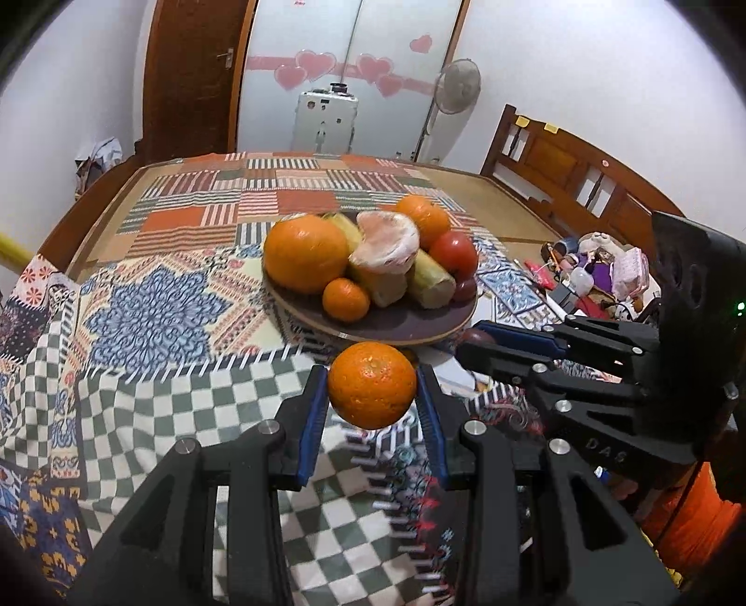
Q: How wide is the small orange at x=371, y=383, for grasping purposes? [millimeters]
A: 35 millimetres
Q: Depth to the wooden headboard at x=594, y=192, please. [millimeters]
A: 991 millimetres
Q: distance from camera to the tomato at x=454, y=251? [millimeters]
A: 242 millimetres
Q: Which is the closer of the two, the patterned cloth at x=175, y=341 or the small orange at x=371, y=383?
A: the small orange
